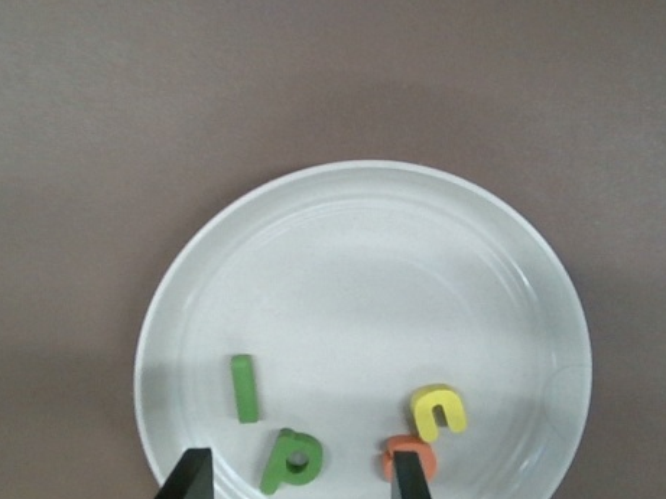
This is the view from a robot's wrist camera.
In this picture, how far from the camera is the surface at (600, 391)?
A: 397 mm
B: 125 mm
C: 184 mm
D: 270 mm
D
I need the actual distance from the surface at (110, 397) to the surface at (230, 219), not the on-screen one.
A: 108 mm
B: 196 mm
A
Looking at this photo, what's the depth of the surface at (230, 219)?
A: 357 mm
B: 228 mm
B
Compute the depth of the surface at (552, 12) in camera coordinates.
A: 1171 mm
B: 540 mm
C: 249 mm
C
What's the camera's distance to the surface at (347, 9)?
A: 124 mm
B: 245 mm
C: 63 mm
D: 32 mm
B
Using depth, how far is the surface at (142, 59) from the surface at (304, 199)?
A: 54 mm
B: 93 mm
B
